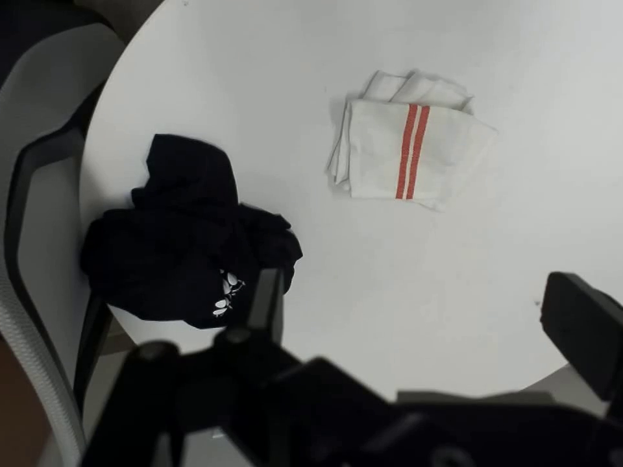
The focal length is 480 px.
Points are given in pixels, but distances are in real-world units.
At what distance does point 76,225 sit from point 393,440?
25.66 inches

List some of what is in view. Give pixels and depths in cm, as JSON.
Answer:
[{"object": "crumpled black t-shirt", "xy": [172, 246], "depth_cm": 60.2}]

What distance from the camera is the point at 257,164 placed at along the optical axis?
637mm

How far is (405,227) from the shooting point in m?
0.705

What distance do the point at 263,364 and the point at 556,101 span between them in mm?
629

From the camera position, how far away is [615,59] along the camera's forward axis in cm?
57.9

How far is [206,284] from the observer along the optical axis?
2.081ft

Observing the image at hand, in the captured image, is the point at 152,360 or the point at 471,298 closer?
the point at 152,360

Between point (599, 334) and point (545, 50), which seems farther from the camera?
point (545, 50)

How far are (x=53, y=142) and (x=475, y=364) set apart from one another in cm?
76.7

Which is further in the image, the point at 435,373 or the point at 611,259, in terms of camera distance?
the point at 435,373

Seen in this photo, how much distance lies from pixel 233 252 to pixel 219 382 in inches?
20.52

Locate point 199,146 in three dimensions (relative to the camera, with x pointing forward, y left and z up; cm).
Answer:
(60.8, 14.2, 11.1)

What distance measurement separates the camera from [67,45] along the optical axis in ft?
2.199

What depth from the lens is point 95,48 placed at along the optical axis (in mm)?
716

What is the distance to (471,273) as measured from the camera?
2.497 feet

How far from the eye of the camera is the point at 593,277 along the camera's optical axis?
2.549 feet

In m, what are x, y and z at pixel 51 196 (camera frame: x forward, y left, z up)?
(0.544, 0.293, 0.041)
